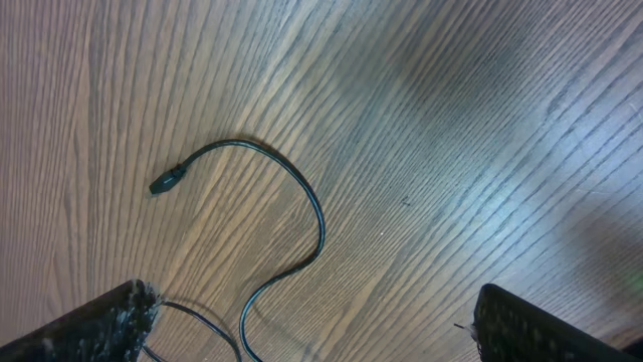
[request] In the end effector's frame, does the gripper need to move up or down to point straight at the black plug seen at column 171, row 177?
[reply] down
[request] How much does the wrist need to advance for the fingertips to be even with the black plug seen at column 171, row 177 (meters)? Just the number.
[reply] 0.180
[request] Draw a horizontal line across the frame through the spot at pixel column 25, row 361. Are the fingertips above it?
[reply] yes
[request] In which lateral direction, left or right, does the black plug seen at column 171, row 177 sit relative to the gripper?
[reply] left
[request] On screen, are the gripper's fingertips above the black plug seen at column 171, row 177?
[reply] no
